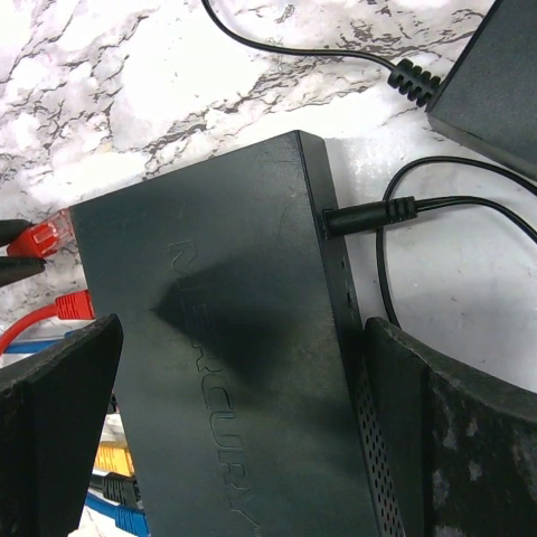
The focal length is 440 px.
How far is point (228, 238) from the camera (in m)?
0.142
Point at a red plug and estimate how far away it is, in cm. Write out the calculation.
Position in the image: (48, 235)
Edge pixels: (34, 225), (50, 254)
Apparent span = √((50 - 34)² + (254 - 225)²) = 33 px
Actual span ≈ 1.4 cm
Depth = focal length × actual span / apparent span = 440 × 1.4 / 33 = 18.7 cm
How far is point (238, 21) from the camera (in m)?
0.156
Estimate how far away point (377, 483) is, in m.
0.136
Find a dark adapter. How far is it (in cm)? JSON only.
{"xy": [524, 100], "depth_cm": 9.6}
